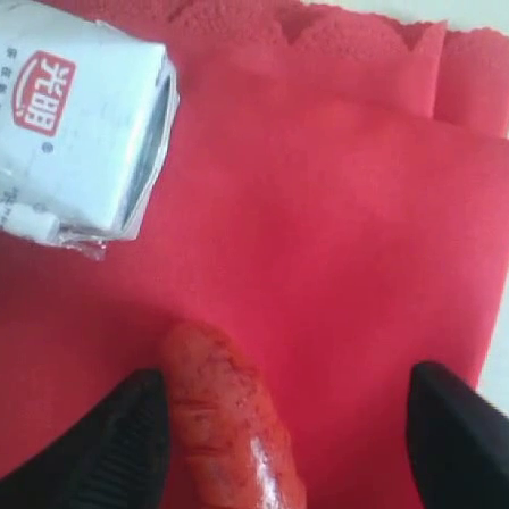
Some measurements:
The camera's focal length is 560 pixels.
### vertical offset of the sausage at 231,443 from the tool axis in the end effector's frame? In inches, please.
down 0.9

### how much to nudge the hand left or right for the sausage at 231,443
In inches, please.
left 0.5

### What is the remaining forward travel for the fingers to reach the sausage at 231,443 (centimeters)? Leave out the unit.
1.6

